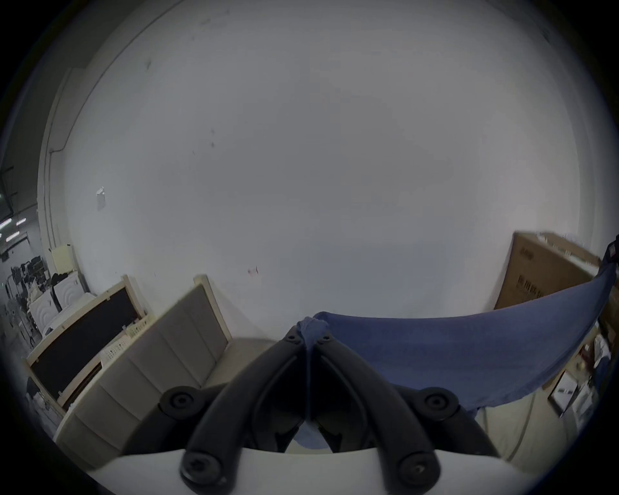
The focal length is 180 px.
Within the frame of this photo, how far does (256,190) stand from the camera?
0.620m

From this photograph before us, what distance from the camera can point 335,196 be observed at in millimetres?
592

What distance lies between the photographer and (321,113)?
0.504 meters

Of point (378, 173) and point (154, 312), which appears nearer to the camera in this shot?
point (378, 173)

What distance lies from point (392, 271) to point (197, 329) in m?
0.830

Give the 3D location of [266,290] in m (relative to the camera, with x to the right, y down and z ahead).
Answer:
(-0.182, 0.178, 0.751)

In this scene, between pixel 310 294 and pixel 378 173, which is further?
pixel 310 294

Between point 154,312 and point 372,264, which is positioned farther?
point 154,312

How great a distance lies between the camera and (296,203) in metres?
0.617

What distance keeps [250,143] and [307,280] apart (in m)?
0.558

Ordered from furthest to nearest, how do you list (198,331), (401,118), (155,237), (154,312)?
(154,312)
(155,237)
(198,331)
(401,118)

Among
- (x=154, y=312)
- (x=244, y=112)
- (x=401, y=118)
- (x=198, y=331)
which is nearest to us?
(x=401, y=118)

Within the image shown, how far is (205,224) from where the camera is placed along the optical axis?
693mm

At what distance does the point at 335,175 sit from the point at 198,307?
0.762 meters

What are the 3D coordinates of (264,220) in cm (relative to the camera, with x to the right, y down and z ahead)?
(-16.5, -10.3, 65.2)

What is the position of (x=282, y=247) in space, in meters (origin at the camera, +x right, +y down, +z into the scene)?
(-0.101, -0.001, 0.678)

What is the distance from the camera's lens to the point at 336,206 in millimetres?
601

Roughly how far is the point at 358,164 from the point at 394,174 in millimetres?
125

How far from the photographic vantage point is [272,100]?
0.504m

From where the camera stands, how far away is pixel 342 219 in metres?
0.613

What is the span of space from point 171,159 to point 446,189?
1.138 meters

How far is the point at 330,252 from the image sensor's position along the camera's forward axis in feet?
2.160

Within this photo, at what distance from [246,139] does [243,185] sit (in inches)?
6.79
